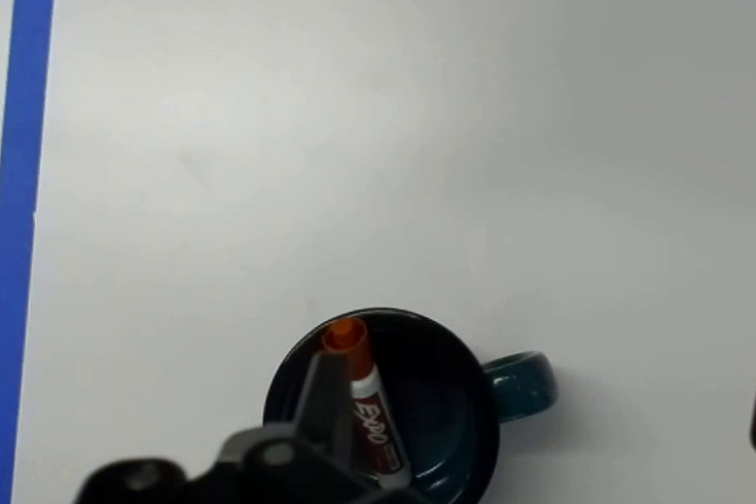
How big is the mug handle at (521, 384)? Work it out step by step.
Actual size ≈ 2.9 cm
Opposite edges: (513, 353), (530, 415)
Size in the image = √((530 − 513)² + (415 − 353)²) = 64 px
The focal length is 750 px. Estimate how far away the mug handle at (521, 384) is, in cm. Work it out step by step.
Distance from the camera = focal length × actual size / size in the image = 750 × 2.9 / 64 = 34.0 cm
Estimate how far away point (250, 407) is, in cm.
41.6
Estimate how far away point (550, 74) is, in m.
0.41
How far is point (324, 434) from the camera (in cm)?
12.7
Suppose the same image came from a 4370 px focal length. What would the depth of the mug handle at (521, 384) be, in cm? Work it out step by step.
Distance from the camera = focal length × actual size / size in the image = 4370 × 2.9 / 64 = 198.0 cm
